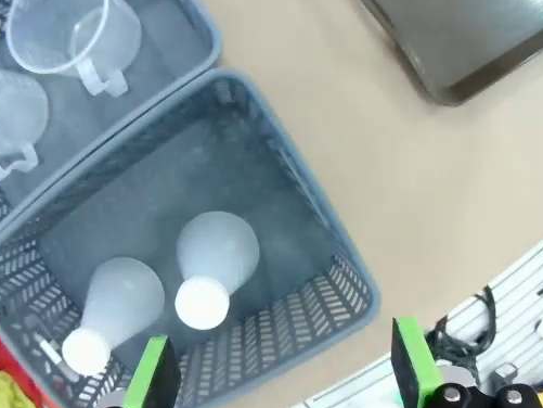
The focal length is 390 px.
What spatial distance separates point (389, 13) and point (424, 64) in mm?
65

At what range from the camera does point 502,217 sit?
42.1cm

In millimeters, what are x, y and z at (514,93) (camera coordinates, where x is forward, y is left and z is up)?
(396, -290, 134)

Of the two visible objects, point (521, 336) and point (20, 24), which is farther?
point (521, 336)

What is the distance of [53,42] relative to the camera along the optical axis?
31.0 cm

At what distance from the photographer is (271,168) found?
1.290ft

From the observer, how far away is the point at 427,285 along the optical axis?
0.43 m

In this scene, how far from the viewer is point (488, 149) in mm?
406

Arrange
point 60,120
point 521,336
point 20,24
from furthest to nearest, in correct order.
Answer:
point 521,336, point 60,120, point 20,24

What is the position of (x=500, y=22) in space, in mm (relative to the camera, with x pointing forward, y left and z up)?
(376, -271, 216)

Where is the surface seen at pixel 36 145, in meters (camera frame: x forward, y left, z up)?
(0.373, 0.254, 0.067)

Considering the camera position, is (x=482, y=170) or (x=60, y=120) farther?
(x=482, y=170)

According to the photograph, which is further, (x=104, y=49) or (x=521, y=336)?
(x=521, y=336)

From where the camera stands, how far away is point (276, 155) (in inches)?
15.00

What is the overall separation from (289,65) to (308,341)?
263 millimetres

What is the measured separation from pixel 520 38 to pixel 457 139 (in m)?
0.16

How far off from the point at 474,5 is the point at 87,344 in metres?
0.52

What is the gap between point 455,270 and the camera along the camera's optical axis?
42.9cm

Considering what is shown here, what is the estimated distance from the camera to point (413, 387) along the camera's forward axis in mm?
100

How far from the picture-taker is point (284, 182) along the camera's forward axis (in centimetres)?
39.6

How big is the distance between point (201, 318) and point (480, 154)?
0.35 m

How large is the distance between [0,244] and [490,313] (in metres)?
0.69

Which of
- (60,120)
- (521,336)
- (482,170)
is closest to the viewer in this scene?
(60,120)
